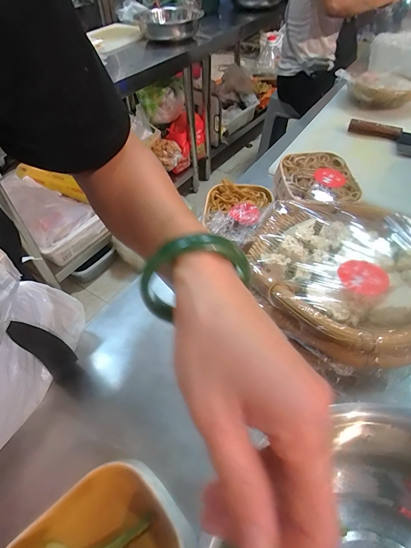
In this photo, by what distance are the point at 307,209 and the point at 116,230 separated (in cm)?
26.1

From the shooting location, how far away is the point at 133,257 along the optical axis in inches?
56.55

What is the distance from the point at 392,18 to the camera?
1.194 metres

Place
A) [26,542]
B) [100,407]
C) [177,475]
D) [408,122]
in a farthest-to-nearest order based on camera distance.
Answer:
[408,122] > [100,407] > [177,475] > [26,542]

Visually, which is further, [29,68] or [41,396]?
[41,396]

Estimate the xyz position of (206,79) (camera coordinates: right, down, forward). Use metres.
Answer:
(0.007, -1.054, 1.705)

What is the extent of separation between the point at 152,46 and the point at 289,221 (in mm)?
1339

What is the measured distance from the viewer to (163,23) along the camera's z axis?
1.348 m

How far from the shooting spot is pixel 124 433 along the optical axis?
1.154 feet

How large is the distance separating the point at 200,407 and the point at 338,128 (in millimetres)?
841

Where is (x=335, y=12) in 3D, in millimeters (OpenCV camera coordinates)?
(572, -1151, 1388)

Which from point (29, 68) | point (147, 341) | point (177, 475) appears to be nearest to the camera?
point (29, 68)

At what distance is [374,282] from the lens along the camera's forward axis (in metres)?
0.324

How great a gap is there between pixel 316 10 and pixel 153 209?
167.8cm

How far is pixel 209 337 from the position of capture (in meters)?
0.135

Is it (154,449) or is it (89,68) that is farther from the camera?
(154,449)

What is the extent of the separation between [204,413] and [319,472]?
1.78 inches

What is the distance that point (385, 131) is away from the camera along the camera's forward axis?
74.3cm

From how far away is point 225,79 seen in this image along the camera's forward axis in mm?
2297

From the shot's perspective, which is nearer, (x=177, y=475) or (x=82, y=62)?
(x=82, y=62)

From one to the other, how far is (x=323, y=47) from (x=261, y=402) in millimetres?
1842

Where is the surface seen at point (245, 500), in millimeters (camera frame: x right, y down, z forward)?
(15, 84, 116)

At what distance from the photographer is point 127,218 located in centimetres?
24.3
